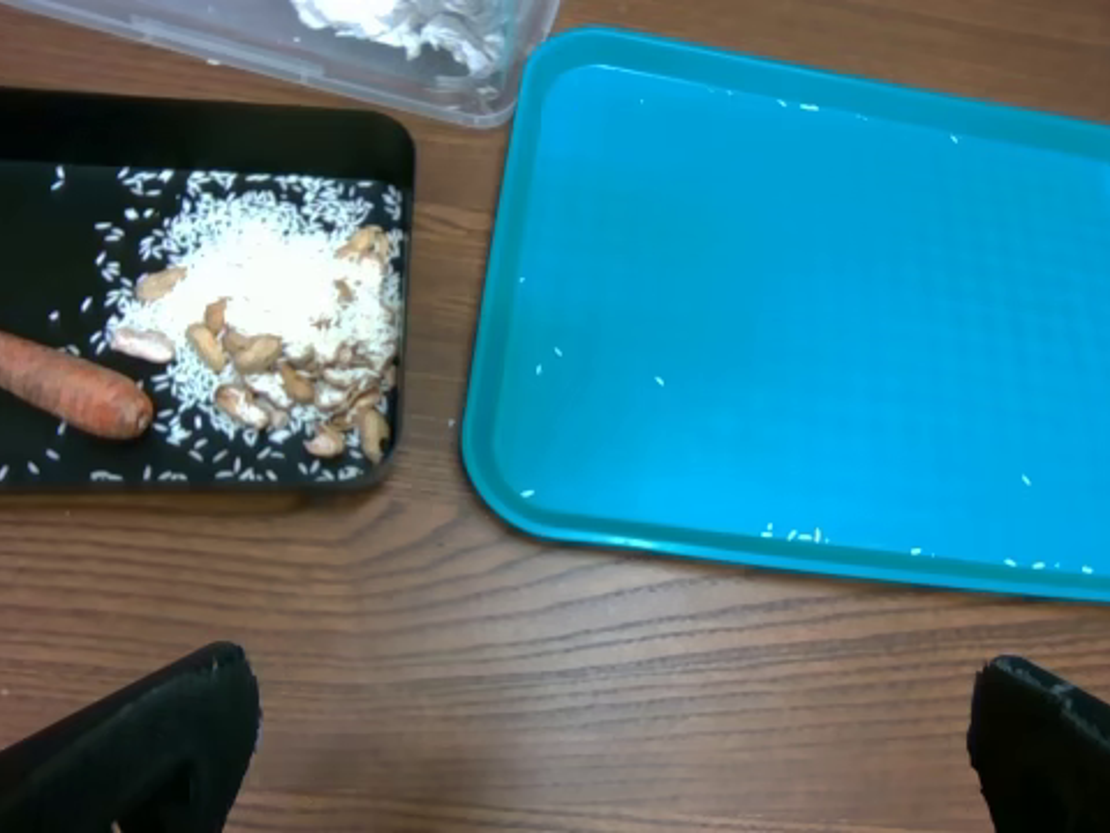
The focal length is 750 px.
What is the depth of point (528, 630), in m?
0.33
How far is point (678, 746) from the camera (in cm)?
32.1
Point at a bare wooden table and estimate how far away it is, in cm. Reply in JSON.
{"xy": [567, 605], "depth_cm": 33.4}
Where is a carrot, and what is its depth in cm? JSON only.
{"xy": [15, 369], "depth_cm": 30.7}
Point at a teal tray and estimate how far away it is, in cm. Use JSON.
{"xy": [847, 301], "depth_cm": 41.0}
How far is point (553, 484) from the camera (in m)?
0.35
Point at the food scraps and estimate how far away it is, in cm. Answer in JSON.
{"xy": [283, 325], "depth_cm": 34.0}
